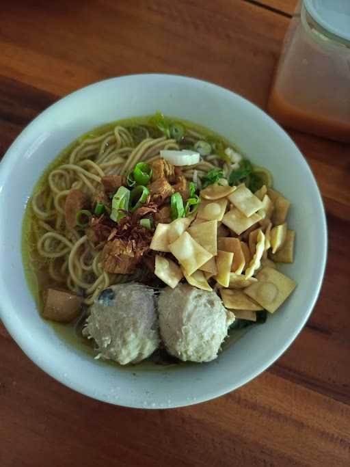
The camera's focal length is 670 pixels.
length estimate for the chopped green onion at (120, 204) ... 2.1 cm.
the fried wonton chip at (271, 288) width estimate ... 2.6 cm.
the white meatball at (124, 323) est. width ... 4.3 cm.
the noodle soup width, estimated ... 15.9 cm.
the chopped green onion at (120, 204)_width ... 0.9 cm.
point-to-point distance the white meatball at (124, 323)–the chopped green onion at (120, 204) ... 7.1 cm.
